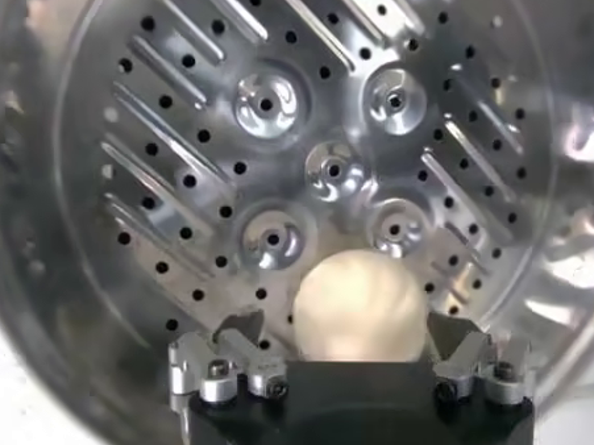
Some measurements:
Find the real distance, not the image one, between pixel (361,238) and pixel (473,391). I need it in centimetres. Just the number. 12.0
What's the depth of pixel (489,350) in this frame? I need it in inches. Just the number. 6.5
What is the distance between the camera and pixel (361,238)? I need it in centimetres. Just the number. 25.4
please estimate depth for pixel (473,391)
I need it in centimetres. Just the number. 14.7
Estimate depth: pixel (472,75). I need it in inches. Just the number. 9.6
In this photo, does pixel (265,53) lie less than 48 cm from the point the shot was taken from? yes
